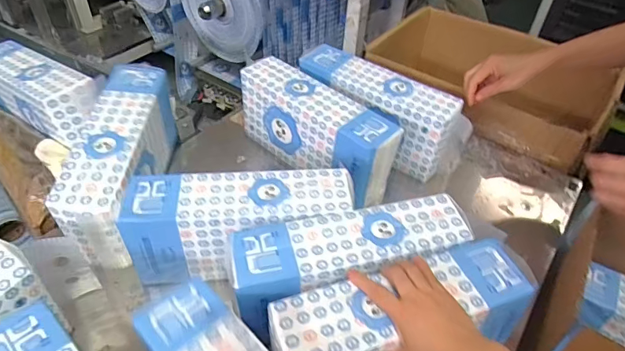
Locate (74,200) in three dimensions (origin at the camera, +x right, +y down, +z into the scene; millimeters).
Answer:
(-325, 34, 600)

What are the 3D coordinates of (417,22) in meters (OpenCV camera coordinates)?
(0.306, -0.446, 1.278)

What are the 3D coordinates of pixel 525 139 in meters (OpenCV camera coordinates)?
(0.451, -0.076, 0.930)

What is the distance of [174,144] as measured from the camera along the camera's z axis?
87.1cm

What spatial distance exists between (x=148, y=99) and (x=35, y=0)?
6.961 ft

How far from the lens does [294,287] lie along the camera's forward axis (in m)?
0.541

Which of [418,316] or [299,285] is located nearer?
[418,316]

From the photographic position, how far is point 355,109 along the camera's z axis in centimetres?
78.0

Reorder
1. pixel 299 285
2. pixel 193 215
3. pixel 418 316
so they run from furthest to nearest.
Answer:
pixel 193 215, pixel 299 285, pixel 418 316

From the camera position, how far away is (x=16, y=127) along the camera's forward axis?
85.9cm

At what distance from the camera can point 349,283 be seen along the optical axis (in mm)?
531

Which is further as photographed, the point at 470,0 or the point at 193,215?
the point at 470,0

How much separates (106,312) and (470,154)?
2.429ft

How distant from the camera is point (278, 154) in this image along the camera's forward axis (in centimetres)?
89.6

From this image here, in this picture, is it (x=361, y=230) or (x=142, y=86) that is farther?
(x=142, y=86)

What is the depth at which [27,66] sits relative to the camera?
0.806 meters

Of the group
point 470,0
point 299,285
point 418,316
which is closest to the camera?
point 418,316

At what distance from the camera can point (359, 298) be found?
1.689ft

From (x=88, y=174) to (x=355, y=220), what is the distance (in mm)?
384

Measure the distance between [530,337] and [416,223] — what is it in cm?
25.2

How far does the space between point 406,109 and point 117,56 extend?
1.923 metres

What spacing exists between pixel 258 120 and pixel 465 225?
46.0 centimetres

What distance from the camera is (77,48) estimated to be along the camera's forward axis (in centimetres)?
244.0
